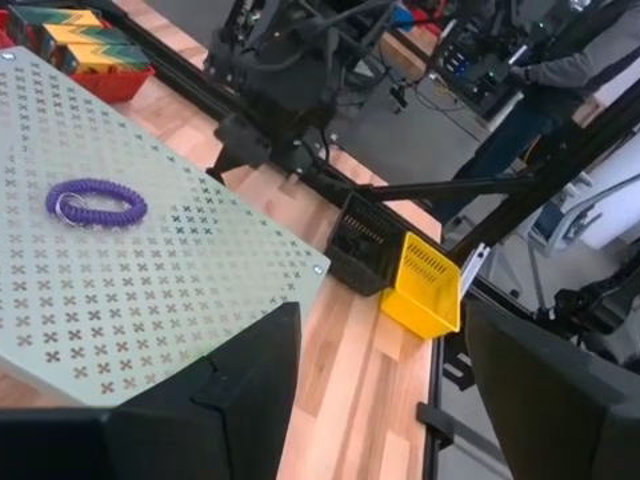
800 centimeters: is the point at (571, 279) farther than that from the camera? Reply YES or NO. NO
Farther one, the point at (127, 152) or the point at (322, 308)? the point at (322, 308)
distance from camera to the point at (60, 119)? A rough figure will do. 35 centimeters
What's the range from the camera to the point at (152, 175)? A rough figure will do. 36 centimeters
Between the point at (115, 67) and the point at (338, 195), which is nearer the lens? the point at (115, 67)
